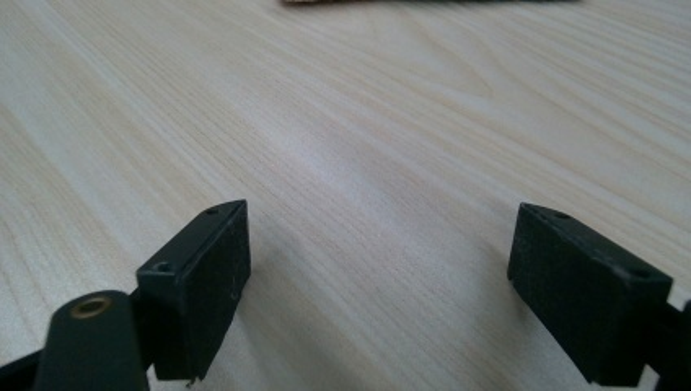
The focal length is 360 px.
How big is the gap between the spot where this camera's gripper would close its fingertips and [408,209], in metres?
0.012

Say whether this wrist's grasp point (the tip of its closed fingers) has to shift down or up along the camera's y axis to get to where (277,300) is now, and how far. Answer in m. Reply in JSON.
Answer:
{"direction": "down", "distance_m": 0.023}

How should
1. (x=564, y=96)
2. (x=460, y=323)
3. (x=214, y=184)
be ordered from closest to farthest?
(x=460, y=323) → (x=214, y=184) → (x=564, y=96)

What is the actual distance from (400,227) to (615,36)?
5.44 inches

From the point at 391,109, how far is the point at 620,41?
111 millimetres

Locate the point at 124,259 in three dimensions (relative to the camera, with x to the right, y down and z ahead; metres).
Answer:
(-0.067, 0.020, 0.106)

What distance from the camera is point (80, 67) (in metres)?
0.146

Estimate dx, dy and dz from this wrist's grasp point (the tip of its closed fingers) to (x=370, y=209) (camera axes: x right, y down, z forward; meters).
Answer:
(0.000, -0.002, 0.002)

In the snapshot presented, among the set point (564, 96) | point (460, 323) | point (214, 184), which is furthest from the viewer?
point (564, 96)

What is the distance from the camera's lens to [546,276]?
0.247ft

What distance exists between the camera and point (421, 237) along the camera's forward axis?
11.0cm

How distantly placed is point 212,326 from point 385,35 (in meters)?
0.137

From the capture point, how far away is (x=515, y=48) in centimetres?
15.3

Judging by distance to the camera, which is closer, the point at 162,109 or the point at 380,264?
the point at 380,264

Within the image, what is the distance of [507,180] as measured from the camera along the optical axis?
12.0 cm

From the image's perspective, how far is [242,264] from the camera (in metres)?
0.086

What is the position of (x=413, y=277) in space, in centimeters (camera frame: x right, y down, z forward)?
(2.0, 2.4, 10.4)

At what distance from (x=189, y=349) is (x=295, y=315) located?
40mm

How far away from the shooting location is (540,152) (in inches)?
4.96

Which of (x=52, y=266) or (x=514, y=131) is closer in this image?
(x=52, y=266)

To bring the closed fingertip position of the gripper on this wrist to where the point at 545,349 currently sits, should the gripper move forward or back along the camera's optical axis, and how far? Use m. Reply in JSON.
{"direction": "back", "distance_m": 0.018}

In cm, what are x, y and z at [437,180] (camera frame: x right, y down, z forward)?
(3.1, -0.5, 12.0)

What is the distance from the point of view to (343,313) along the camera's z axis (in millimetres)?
99

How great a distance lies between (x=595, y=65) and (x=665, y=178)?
0.183ft

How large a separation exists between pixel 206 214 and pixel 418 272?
6.1 centimetres

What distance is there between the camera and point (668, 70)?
0.146 m

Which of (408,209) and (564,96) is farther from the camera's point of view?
(564,96)
